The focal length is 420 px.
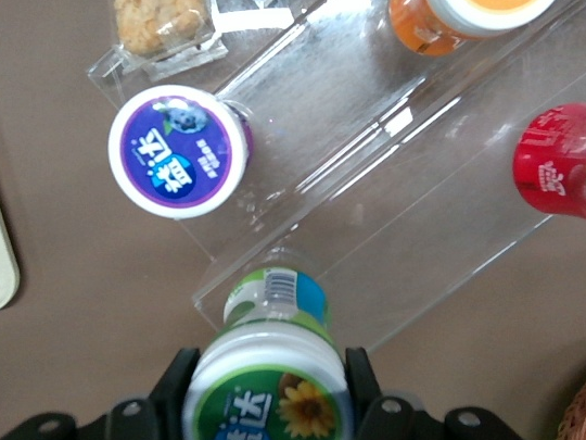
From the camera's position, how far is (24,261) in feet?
1.177

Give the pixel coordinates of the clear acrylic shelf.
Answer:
[384,220]

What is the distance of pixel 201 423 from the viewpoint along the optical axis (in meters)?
0.123

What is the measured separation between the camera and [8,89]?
33.0 cm

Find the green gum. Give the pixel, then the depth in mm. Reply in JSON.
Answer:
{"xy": [269, 414], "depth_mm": 123}

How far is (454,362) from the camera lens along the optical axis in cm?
37.4

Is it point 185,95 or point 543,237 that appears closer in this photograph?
point 185,95

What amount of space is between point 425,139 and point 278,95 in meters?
0.162

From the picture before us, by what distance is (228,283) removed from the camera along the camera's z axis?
0.659ft

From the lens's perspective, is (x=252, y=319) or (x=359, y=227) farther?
(x=359, y=227)

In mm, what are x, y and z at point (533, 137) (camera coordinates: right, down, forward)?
(104, -36, 178)

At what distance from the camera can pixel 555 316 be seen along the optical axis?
36.3 cm

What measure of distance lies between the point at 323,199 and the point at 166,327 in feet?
0.776

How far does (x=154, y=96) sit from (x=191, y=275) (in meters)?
0.220

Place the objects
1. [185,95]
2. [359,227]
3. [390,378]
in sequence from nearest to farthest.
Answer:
[185,95] → [359,227] → [390,378]

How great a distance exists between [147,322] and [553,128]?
1.097 feet

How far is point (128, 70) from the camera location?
0.325 m

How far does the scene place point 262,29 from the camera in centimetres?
31.4

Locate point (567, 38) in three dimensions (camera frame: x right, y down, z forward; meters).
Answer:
(0.121, -0.080, 0.180)
